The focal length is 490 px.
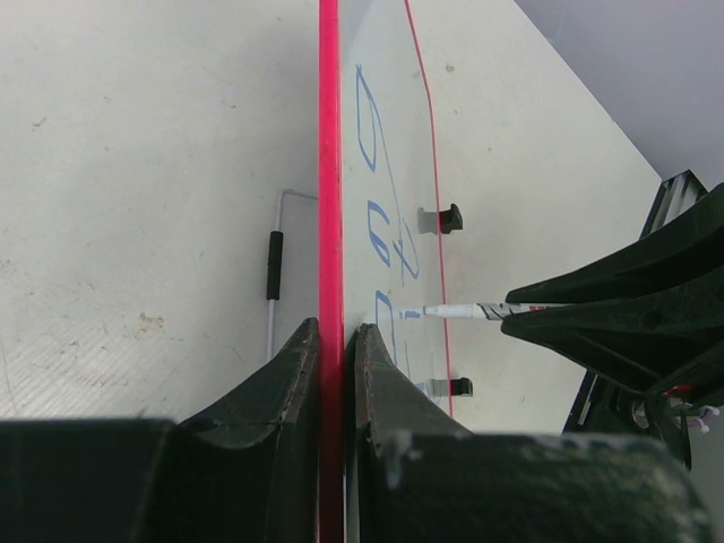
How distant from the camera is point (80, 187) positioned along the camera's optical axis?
12.91 inches

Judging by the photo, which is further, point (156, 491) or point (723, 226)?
point (723, 226)

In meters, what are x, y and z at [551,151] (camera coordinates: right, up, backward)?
(0.223, 0.141, -0.577)

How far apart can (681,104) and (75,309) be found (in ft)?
2.425

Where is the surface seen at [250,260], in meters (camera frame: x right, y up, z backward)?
(-0.084, 0.008, -0.371)

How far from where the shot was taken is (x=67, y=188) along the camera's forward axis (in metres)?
0.324

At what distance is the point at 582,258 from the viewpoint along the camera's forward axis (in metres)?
0.555

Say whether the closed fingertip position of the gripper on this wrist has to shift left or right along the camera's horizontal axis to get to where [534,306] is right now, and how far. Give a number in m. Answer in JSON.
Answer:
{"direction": "right", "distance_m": 0.099}

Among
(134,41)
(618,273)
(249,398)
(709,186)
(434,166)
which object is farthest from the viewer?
(709,186)

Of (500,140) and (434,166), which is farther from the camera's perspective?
(500,140)

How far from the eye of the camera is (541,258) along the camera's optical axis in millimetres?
522

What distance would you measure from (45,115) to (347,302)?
1.008 ft

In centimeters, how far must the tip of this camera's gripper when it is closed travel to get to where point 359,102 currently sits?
8.2

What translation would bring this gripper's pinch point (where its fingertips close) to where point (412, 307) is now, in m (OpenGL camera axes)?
(0.033, 0.000, -0.107)

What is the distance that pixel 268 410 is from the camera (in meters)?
0.081

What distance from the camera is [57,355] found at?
0.975 ft

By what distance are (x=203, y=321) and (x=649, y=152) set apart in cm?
68.5

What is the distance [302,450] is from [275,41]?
428mm

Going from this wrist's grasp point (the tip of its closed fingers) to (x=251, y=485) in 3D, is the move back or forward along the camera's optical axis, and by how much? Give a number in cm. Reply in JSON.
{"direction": "back", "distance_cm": 10.0}

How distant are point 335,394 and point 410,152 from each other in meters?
0.208

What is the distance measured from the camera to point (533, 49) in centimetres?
61.1

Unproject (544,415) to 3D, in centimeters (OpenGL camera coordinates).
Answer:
(17.6, -13.9, -47.0)

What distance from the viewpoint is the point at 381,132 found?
209mm

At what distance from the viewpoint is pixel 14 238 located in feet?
0.992

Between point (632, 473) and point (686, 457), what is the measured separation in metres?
0.645

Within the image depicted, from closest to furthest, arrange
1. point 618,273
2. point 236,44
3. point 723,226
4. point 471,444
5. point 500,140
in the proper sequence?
point 471,444
point 723,226
point 618,273
point 236,44
point 500,140

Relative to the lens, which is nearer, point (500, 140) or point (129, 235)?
point (129, 235)
